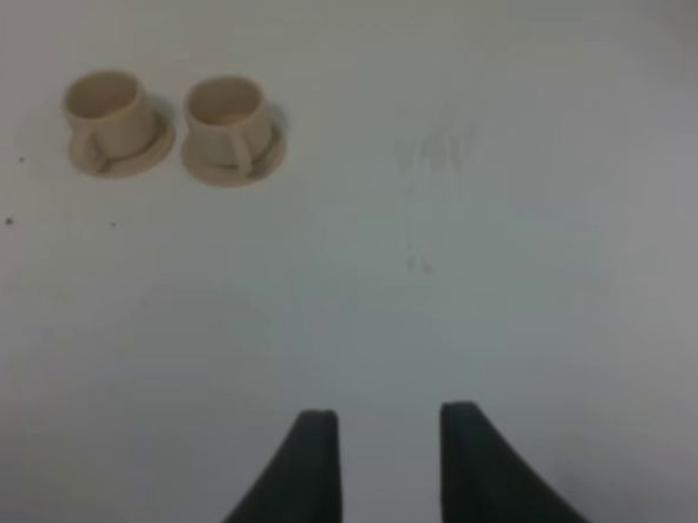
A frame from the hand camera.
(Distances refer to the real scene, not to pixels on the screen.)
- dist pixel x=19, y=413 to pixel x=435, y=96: 37.6 centimetres
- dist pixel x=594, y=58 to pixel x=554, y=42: 3.7 centimetres
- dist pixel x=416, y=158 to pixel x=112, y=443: 44.8 centimetres
